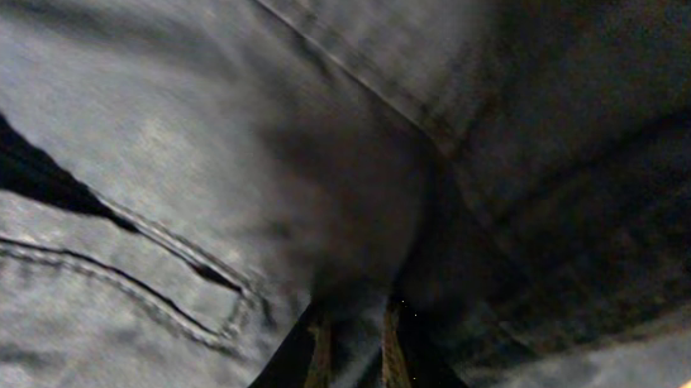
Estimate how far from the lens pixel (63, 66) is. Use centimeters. Roughly 9.0 centimeters.
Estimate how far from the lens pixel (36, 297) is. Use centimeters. Roughly 11.1 centimeters.
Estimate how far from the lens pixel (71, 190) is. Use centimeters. Roughly 10.2 centimeters.
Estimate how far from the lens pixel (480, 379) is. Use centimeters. Roughly 10.9 centimeters.
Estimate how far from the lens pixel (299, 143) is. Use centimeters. Roughly 9.3 centimeters.
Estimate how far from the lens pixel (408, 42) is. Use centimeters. Roughly 8.5 centimeters.
